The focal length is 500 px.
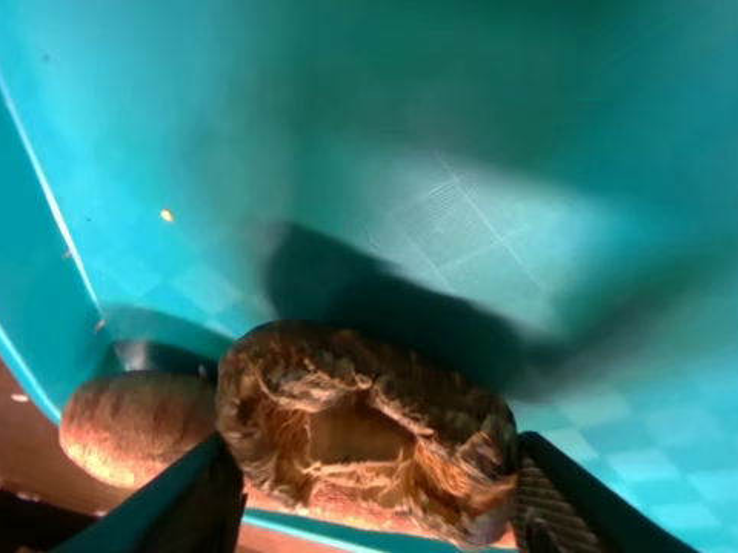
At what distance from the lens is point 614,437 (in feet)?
0.346

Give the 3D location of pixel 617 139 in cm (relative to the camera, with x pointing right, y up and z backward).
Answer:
(3.3, 1.8, -6.5)

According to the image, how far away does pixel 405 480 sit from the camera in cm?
9.4

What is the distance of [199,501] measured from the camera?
0.074 m

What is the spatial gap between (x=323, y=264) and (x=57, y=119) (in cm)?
5.1

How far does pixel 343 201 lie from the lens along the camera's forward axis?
82 mm

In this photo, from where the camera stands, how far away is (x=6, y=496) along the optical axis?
0.257m

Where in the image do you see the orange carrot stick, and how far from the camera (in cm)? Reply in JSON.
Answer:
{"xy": [120, 427], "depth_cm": 10.7}

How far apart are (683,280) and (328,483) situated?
0.235ft

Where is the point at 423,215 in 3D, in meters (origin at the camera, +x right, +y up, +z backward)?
(0.009, 0.010, -0.080)

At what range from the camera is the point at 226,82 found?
72 millimetres

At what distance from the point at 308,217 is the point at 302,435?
4.1 cm

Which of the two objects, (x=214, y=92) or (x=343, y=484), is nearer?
(x=214, y=92)

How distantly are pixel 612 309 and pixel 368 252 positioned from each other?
0.042 metres

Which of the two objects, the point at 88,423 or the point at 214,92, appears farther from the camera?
the point at 88,423

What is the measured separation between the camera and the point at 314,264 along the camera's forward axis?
0.092m

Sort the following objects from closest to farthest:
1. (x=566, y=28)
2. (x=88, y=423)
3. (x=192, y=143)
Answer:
(x=566, y=28) < (x=192, y=143) < (x=88, y=423)

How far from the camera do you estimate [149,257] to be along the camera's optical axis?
0.331ft
